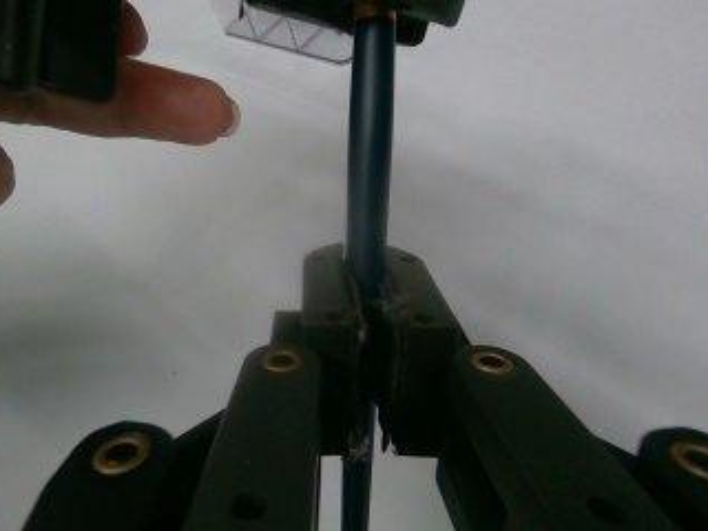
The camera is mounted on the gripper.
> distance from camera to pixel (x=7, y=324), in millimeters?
Somewhere near 248 millimeters.
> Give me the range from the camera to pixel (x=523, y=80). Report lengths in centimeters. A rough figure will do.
I'd say 26 centimeters.
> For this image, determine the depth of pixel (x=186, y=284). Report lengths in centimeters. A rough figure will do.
24 centimeters from the camera.
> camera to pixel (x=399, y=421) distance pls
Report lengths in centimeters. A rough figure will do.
It's 8 centimeters away.
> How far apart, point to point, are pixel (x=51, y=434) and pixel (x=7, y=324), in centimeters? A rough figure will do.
About 8 centimeters.
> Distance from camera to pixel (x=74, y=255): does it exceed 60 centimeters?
no
